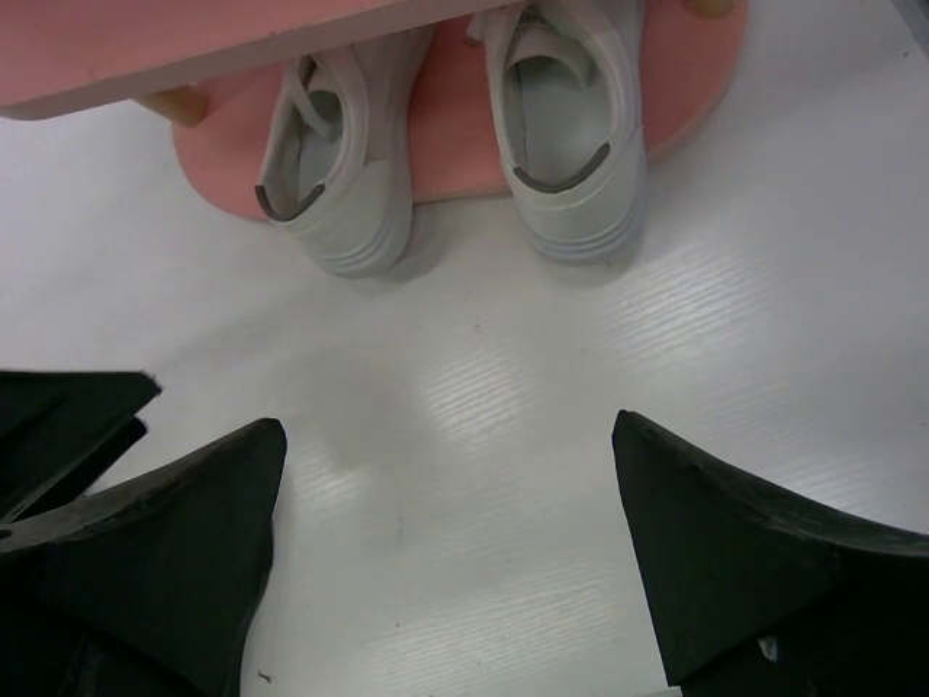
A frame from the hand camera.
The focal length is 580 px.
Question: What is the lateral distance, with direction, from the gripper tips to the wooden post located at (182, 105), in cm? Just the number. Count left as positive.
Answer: 19.3

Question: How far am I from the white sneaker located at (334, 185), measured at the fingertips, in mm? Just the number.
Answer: 187

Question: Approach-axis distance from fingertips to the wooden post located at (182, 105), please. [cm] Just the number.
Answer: 30.8

